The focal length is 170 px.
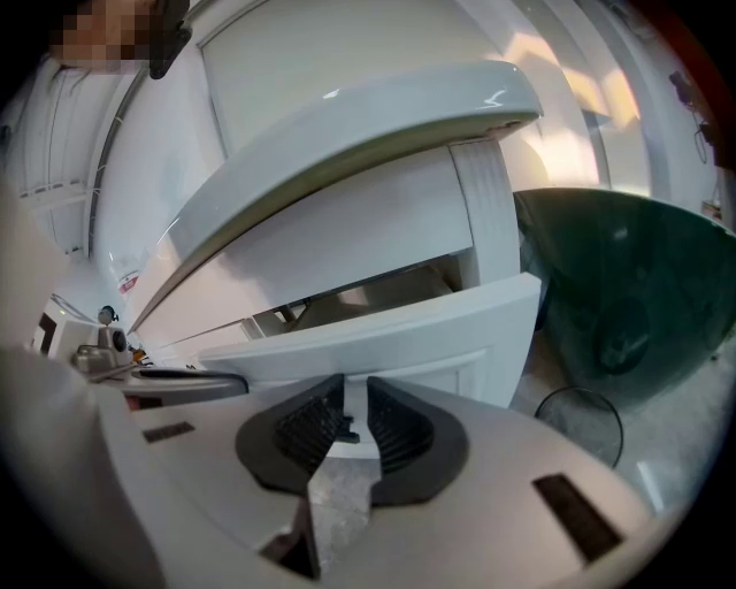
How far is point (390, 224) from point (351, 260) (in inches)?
1.83

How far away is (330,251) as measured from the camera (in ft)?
0.50

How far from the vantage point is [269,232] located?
150 mm

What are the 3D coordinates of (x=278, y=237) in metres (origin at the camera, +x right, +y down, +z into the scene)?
(-0.080, -0.053, 0.151)

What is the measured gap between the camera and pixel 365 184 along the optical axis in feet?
0.41

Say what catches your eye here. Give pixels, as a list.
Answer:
- dark green rounded shell (621, 289)

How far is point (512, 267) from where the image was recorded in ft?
0.46

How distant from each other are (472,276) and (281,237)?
0.20 meters

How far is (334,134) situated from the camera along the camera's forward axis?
0.08m

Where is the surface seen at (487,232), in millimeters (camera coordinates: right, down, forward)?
(109, -53, 130)

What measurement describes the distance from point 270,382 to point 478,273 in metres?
0.21

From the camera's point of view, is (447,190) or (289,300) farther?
(289,300)

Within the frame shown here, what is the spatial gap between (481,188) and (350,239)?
0.12m

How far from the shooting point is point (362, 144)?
87mm

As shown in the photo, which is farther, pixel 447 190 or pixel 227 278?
pixel 227 278

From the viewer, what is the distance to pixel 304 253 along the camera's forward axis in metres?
0.16

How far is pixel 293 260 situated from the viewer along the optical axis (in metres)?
0.16
